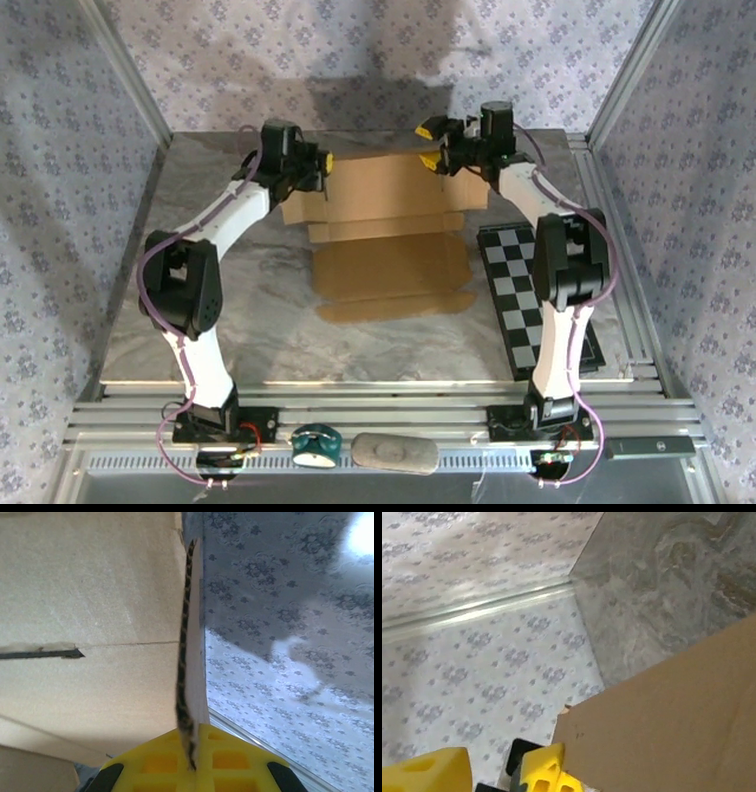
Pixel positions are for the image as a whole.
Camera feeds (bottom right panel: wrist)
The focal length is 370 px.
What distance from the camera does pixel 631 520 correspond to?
457mm

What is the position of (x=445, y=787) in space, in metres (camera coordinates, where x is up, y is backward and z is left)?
(-0.028, -0.081, 0.026)

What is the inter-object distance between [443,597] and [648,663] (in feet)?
1.32

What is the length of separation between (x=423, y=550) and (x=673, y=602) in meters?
0.33

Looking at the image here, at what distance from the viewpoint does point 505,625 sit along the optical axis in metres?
0.80

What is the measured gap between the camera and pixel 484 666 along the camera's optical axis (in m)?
0.78

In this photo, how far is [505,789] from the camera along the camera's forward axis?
1.153ft

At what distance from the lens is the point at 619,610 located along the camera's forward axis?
587 millimetres

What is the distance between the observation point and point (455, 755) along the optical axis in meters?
0.09

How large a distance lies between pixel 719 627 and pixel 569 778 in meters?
0.20

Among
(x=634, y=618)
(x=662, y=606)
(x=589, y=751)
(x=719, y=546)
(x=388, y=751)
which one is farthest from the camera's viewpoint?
(x=388, y=751)

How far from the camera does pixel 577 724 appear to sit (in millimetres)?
255

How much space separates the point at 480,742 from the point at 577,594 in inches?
14.19

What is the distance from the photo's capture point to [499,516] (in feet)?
1.48

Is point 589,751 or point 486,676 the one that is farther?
point 486,676

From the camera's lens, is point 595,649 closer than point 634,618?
No

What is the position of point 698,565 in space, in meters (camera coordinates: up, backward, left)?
(0.084, -0.353, -0.126)
